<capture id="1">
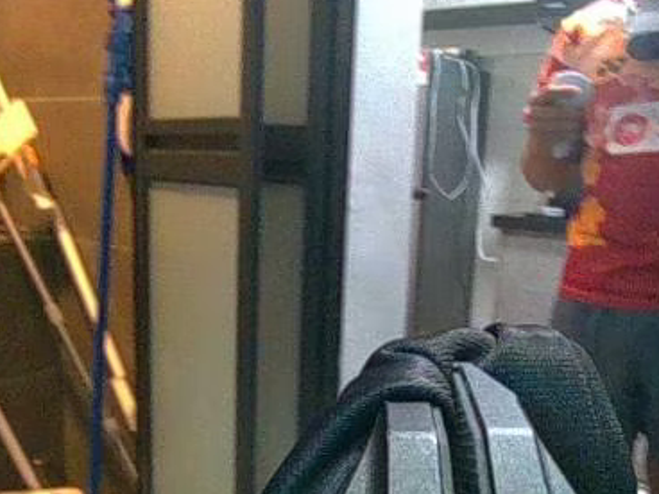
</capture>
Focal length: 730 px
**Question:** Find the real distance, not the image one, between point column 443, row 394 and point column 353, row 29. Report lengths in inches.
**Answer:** 40.0 in

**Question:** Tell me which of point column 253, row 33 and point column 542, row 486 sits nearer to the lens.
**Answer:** point column 542, row 486

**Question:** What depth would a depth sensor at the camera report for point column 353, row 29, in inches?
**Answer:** 41.4 in

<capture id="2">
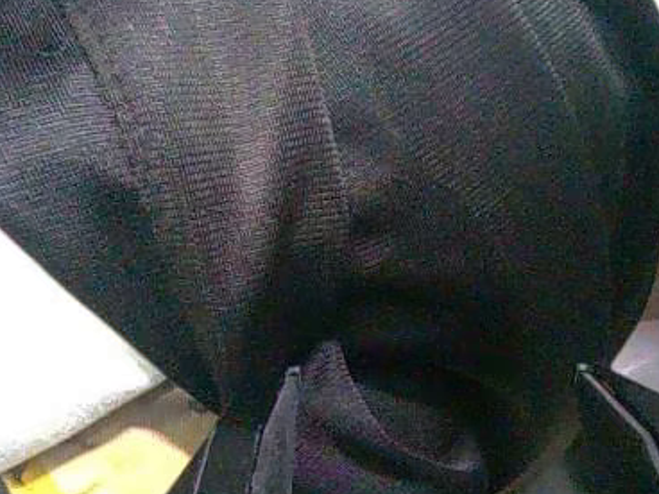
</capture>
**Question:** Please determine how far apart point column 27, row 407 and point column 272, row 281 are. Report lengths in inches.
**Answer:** 1.6 in

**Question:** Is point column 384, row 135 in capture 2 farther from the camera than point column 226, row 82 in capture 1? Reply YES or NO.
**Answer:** NO

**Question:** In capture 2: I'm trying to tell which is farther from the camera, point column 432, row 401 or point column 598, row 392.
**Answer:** point column 432, row 401

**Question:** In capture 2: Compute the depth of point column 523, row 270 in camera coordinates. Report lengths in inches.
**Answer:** 4.7 in

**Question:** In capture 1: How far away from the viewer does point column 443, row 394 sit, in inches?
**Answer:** 3.7 in

